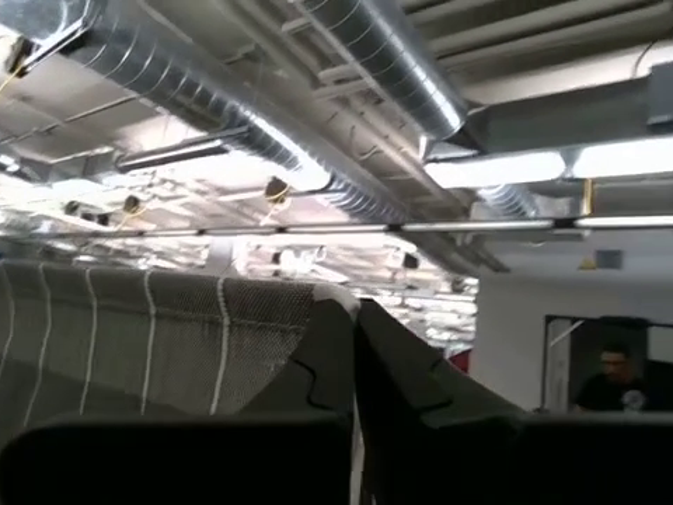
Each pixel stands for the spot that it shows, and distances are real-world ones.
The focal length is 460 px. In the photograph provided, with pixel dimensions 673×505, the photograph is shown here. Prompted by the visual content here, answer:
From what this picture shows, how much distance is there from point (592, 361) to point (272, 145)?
2786mm

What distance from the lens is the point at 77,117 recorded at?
389.7cm

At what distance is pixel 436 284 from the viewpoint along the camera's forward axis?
5.124 m

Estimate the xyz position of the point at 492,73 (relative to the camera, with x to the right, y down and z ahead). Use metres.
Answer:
(0.965, -1.112, 2.864)

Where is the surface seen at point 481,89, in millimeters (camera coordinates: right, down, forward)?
(948, -1076, 3031)

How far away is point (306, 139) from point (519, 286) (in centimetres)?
262.2

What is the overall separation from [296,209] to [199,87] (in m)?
2.333

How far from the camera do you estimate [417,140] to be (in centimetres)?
373.1

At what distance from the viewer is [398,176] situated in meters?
4.448

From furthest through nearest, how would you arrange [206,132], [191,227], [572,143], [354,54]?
1. [191,227]
2. [206,132]
3. [572,143]
4. [354,54]

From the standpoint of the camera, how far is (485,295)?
4.834 m

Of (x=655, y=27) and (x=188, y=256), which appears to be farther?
(x=188, y=256)

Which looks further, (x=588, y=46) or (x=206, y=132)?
(x=206, y=132)

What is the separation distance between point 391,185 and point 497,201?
117.9cm

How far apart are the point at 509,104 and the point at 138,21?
223.1 centimetres

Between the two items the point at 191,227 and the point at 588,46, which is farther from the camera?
the point at 191,227

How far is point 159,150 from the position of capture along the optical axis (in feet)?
14.393

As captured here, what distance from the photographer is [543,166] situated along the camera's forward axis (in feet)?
9.281

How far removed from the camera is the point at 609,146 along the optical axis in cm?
249.6

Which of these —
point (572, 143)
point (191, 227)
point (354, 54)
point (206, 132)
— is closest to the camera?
point (354, 54)

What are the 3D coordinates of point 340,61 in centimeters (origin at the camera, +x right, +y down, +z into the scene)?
(1.8, -120.0, 282.4)

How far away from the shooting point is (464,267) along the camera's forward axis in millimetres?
4918

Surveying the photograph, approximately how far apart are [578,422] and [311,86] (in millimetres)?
3222
